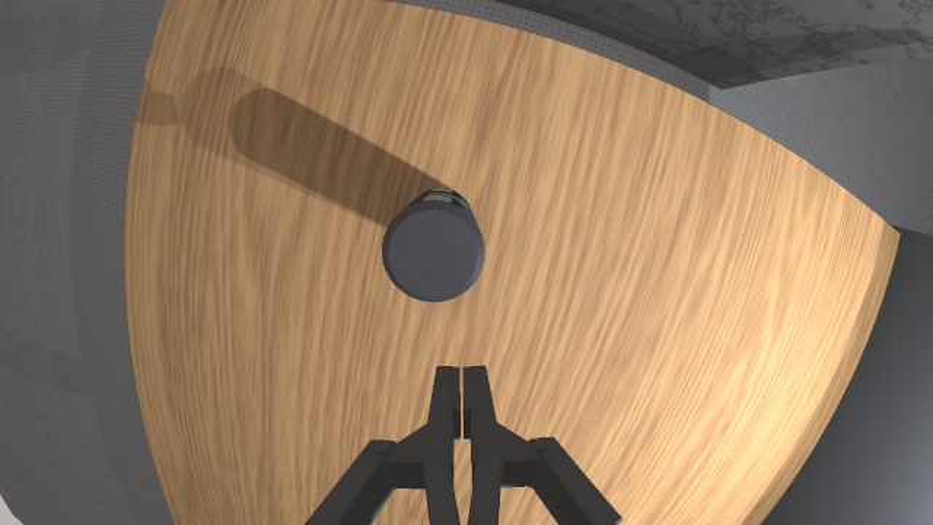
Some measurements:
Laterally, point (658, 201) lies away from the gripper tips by 0.181 m right.
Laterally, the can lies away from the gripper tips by 0.013 m left.
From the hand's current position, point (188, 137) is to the left.
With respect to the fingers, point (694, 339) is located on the right.
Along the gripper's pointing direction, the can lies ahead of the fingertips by 0.077 m.
